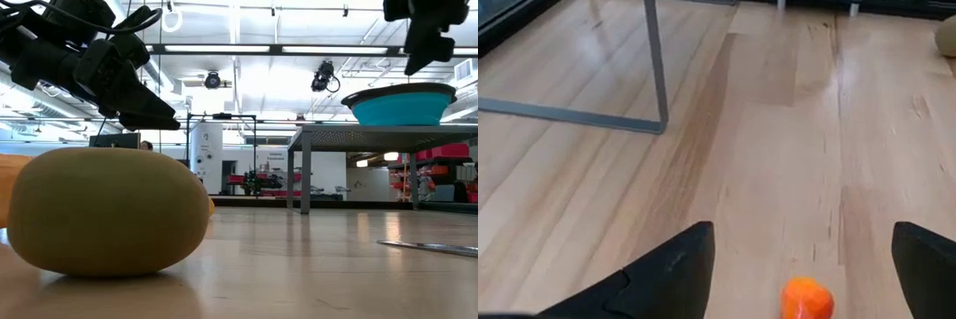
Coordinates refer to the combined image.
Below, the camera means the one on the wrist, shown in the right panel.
Operator: need the TCP aimed at the small orange-red fruit at (804, 310), camera frame up or down? Answer in a sentence.
Robot: In the gripper's camera frame, the direction toward the small orange-red fruit at (804, 310) is down.
